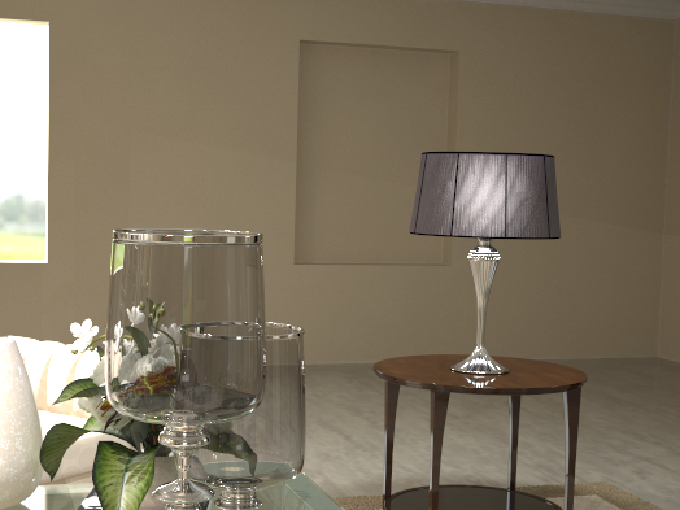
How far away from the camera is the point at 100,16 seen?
21.2ft

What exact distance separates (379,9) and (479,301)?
374cm

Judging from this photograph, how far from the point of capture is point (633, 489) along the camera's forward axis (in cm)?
420

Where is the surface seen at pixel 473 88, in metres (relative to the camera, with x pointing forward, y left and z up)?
(7.21, -0.83, 1.04)

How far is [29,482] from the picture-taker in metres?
2.60

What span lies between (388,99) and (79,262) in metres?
2.16

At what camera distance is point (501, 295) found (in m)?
7.36

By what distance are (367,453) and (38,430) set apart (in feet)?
7.24

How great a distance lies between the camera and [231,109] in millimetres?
6737

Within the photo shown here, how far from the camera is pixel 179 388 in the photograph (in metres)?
1.68

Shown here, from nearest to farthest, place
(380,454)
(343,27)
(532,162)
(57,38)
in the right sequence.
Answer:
(532,162)
(380,454)
(57,38)
(343,27)

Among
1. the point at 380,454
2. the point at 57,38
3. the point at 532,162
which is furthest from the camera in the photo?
the point at 57,38

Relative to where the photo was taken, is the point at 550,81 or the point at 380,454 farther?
the point at 550,81

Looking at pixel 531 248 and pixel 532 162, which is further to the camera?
pixel 531 248

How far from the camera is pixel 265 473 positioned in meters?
1.96

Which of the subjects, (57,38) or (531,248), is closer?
(57,38)

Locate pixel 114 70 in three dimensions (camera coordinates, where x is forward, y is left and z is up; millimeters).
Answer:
(6515, 1271, 1039)

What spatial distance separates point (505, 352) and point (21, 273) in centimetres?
306

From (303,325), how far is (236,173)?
3.28 ft

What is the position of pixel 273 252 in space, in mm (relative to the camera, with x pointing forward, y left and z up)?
(6871, 400, 15)

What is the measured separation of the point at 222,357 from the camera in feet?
5.57

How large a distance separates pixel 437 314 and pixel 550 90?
1611 millimetres

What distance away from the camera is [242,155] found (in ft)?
22.2
